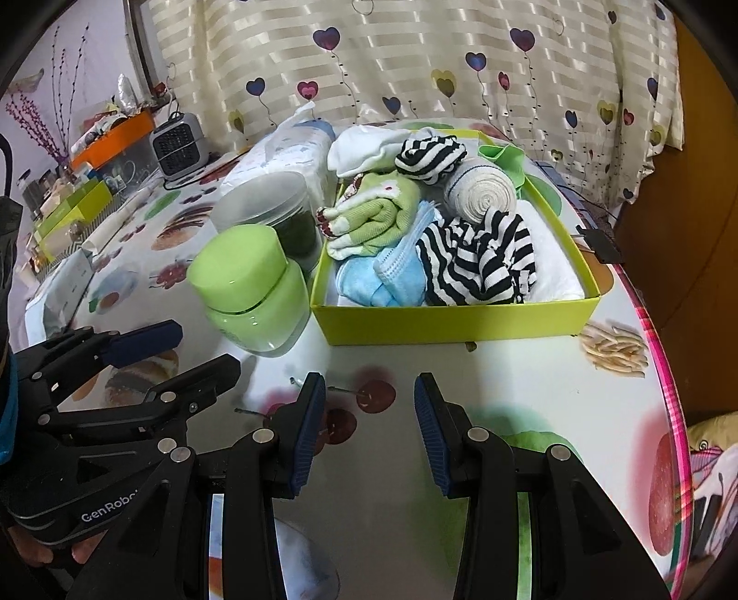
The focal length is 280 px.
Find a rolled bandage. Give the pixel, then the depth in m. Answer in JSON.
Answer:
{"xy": [480, 192], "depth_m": 0.149}

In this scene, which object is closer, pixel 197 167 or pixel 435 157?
pixel 435 157

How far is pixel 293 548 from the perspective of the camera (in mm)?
90

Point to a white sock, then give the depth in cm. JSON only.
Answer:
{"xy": [365, 148], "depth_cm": 17.6}

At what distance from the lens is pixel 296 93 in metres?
0.490

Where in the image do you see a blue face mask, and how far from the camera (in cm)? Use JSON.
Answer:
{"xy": [392, 277], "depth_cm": 13.6}

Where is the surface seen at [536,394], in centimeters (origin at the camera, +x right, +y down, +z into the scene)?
(8.5, 4.3, 12.0)

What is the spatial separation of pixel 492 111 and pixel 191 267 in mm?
679

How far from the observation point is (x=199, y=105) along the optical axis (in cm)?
45.4

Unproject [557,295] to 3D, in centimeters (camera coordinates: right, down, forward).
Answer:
(9.6, -0.7, 12.0)

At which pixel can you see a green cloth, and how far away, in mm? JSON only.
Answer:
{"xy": [374, 213], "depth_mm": 135}

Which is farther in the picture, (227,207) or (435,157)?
(227,207)

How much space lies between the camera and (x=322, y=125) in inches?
9.77

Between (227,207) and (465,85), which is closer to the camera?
(227,207)

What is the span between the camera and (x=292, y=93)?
19.21 inches

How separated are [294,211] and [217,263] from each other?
0.200ft

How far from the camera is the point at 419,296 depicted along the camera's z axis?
14.2cm

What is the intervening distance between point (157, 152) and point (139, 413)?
0.597 m

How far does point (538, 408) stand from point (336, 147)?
218mm

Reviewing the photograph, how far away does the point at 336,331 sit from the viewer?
0.143 m

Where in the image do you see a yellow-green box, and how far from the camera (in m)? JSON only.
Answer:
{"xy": [452, 319], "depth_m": 0.126}

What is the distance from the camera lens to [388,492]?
105 mm
